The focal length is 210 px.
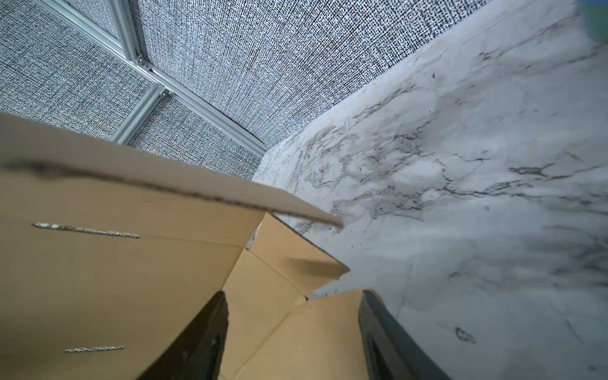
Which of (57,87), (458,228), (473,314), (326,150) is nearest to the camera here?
(473,314)

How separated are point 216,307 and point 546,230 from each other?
0.155m

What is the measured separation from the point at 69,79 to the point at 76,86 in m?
0.022

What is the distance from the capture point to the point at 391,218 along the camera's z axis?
0.591 feet

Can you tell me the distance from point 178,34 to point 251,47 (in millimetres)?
204

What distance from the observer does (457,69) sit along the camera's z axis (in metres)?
0.199

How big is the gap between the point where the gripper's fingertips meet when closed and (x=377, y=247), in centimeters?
10.9

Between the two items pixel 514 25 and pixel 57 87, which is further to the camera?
pixel 57 87

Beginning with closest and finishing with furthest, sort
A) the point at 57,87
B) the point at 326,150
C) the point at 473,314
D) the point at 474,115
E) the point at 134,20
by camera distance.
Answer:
1. the point at 473,314
2. the point at 474,115
3. the point at 326,150
4. the point at 134,20
5. the point at 57,87

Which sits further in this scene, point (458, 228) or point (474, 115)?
point (474, 115)

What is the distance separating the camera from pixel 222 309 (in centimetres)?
8.7

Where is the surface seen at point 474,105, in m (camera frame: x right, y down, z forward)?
(0.141, -0.057, 0.167)

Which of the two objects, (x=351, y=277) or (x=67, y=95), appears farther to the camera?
(x=67, y=95)

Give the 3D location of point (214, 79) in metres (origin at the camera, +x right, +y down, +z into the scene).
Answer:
(-0.228, -0.274, 0.603)

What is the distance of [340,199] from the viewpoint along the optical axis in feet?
0.828

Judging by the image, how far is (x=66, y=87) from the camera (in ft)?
1.941

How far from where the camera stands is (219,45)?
0.490 meters

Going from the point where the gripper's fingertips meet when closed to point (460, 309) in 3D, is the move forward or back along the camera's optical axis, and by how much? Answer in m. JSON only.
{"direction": "forward", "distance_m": 0.020}

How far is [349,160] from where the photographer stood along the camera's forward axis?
0.282 m

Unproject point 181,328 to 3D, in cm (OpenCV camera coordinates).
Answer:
(-8.9, 10.8, 16.7)

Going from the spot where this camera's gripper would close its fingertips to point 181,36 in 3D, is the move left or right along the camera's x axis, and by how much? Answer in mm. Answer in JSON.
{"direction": "left", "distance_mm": 272}

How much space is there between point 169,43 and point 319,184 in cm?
55.2

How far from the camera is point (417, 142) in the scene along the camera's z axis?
19.7 cm

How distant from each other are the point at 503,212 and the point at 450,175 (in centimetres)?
4.2

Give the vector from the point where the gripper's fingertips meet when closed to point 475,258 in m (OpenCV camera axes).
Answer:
(0.103, -0.010, 0.026)

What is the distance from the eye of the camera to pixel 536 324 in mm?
92

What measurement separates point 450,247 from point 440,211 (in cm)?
2.5
